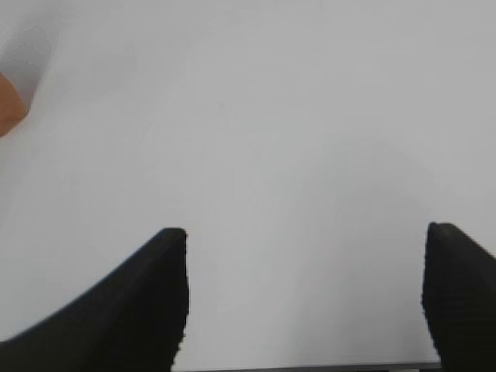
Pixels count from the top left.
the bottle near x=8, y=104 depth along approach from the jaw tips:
32.0 centimetres
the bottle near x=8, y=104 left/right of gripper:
left
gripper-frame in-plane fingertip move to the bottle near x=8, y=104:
26.2 centimetres to the left, then 5.7 centimetres down
